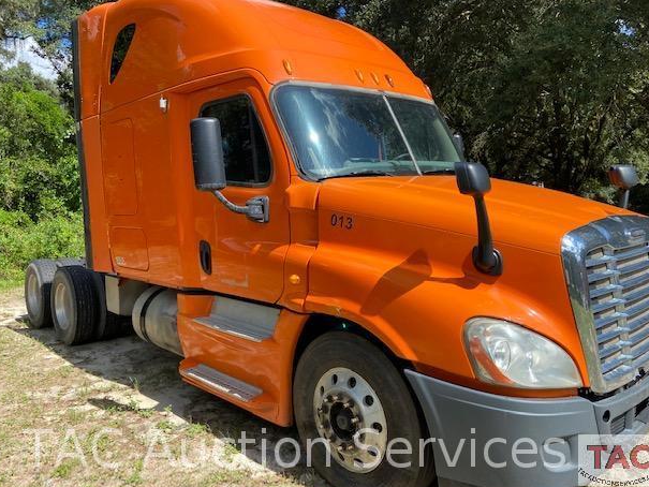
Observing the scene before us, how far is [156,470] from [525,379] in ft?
8.16

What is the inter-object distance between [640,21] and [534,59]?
1.74 meters

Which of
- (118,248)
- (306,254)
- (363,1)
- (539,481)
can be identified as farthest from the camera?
(363,1)

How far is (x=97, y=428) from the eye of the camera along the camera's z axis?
14.6 feet

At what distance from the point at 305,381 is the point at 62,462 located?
1.80 m

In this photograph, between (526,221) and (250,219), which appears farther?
(250,219)

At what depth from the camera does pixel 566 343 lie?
275 centimetres

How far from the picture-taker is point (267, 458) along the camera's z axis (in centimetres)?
397

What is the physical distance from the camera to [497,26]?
1323 cm

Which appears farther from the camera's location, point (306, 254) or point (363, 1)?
point (363, 1)

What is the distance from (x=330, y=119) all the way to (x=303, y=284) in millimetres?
1140

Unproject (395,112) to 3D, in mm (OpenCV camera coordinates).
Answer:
(529, -981, 4319)

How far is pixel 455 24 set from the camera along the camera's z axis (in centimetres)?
1392

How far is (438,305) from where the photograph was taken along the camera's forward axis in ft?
9.46

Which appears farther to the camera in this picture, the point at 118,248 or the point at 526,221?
the point at 118,248

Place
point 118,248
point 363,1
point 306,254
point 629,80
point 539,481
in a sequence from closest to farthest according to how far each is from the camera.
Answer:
1. point 539,481
2. point 306,254
3. point 118,248
4. point 629,80
5. point 363,1

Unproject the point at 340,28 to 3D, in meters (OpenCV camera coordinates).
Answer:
(0.14, -1.82, 4.88)

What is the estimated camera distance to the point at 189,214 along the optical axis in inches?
179

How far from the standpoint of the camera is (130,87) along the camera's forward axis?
5077 millimetres

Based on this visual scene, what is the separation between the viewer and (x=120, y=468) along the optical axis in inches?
153

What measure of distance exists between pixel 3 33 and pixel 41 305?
73.9 ft

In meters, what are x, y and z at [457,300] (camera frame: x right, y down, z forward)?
(0.66, 0.28, 2.85)

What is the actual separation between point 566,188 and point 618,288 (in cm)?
2065
